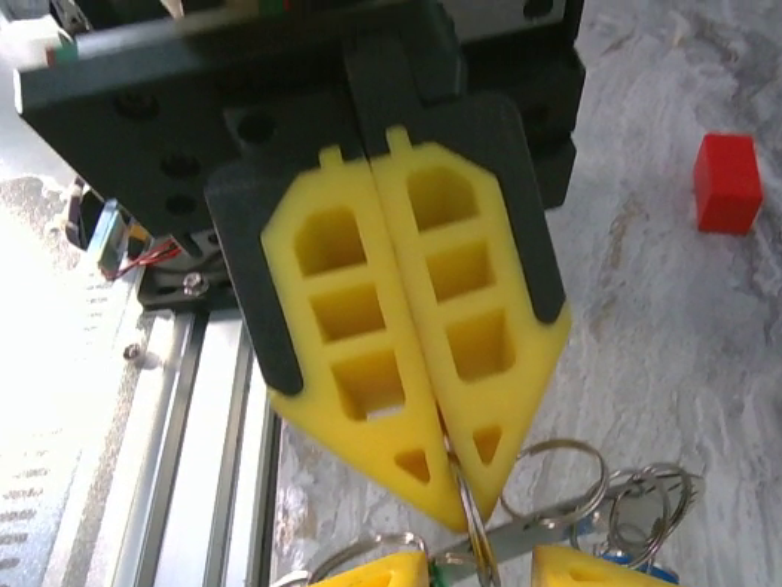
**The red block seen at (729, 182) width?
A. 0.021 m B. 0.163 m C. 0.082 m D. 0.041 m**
D

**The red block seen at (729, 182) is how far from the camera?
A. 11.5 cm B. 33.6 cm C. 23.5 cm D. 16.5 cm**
B

